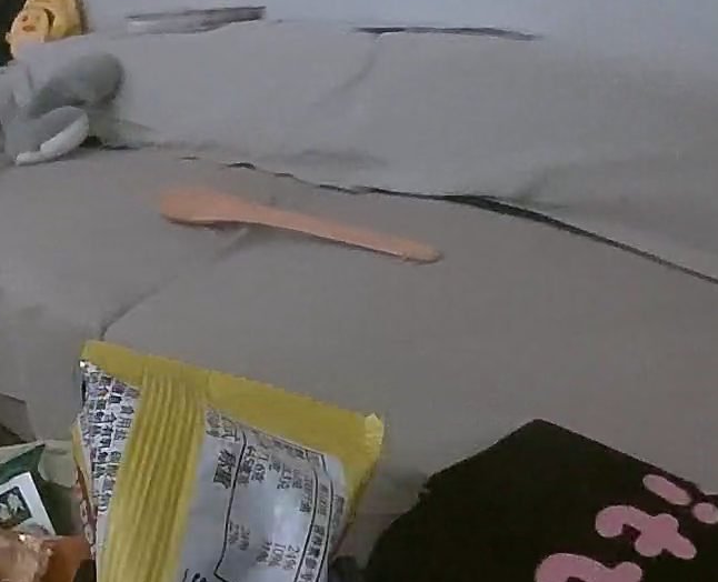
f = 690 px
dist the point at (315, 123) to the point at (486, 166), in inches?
It comes to 13.6in.

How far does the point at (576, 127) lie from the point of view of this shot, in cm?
It's about 100.8cm away.

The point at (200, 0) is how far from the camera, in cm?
Approximately 162.4cm.

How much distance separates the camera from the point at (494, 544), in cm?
40.7cm or so.

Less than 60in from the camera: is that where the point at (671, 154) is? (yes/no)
Yes

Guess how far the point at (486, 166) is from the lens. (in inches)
The depth is 43.3in.

